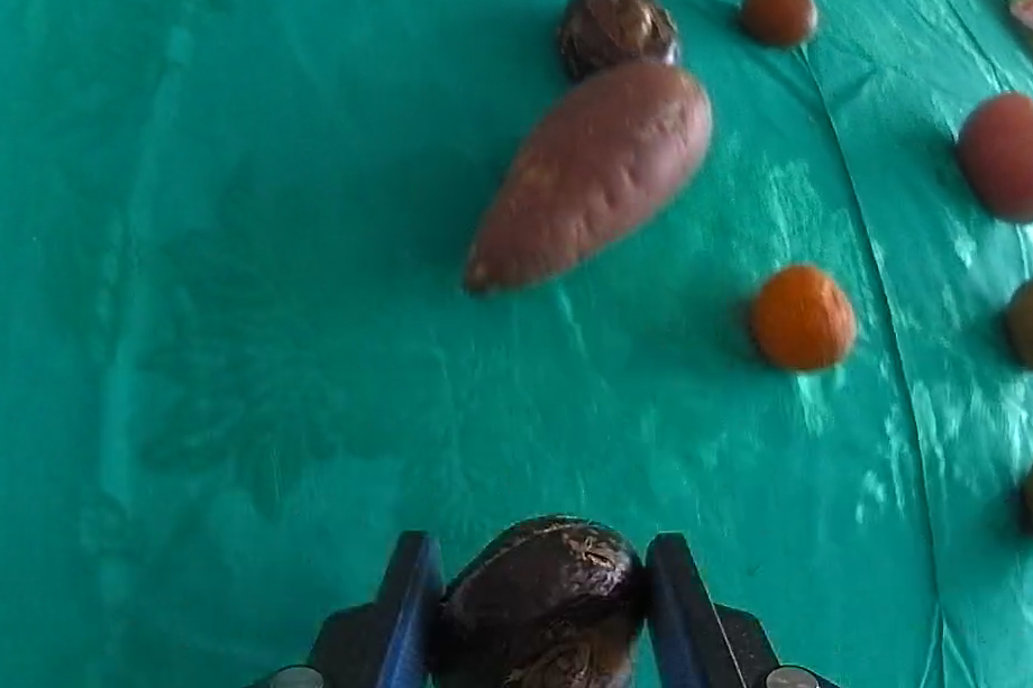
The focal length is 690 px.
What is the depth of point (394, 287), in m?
0.156
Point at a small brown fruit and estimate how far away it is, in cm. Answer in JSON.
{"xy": [778, 9], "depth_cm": 23.4}
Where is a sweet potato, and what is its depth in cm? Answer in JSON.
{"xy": [593, 177], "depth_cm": 14.9}
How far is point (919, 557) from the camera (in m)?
0.196
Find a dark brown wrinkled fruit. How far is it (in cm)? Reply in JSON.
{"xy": [542, 643], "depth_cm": 10.0}
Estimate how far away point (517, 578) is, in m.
0.102
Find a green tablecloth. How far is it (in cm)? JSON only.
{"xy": [211, 194], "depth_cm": 14.5}
